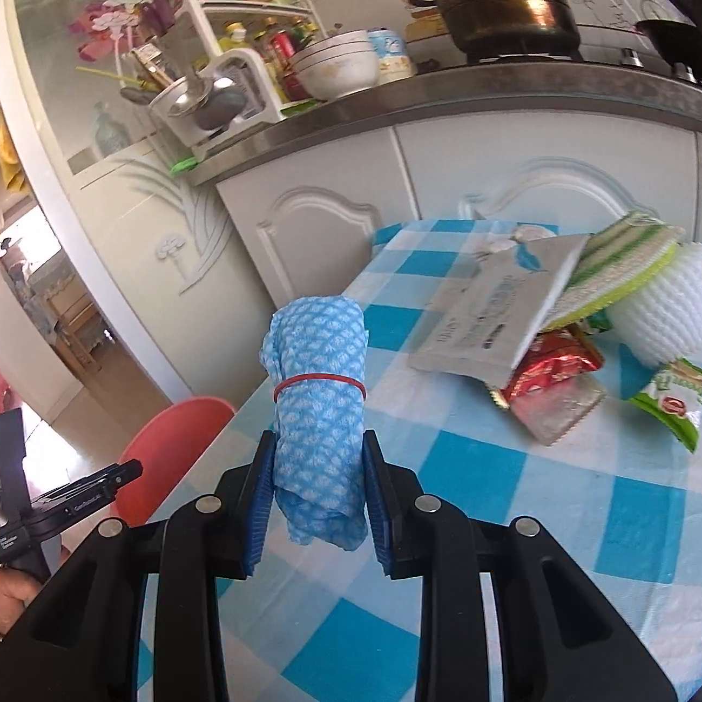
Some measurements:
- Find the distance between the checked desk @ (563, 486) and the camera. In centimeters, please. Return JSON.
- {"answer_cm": 13.2}
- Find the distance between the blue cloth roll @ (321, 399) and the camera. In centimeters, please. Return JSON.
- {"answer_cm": 11.4}
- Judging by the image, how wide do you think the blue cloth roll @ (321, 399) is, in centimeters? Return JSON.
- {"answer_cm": 3.2}
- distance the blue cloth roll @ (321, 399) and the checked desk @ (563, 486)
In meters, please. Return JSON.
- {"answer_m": 0.140}
